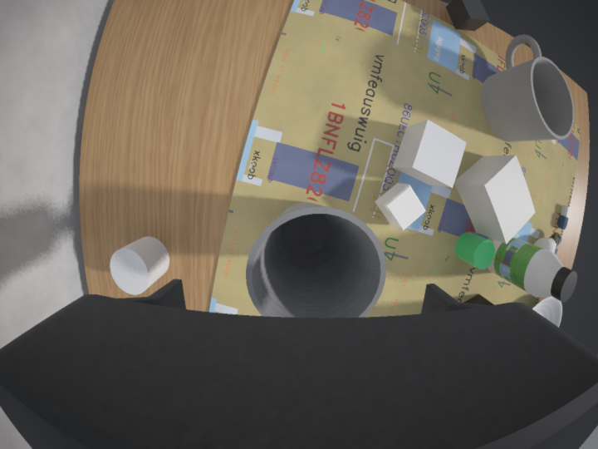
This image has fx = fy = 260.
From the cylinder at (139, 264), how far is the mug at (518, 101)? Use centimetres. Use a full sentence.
A straight line from the cylinder at (139, 264) to the mug at (518, 101) would be 36.3 cm long.

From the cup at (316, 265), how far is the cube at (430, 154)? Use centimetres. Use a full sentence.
A straight line from the cup at (316, 265) to the cube at (430, 154) would be 12.7 cm long.

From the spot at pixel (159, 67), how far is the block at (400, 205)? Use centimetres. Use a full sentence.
A straight line from the spot at pixel (159, 67) to the block at (400, 205) would be 25.7 cm long.

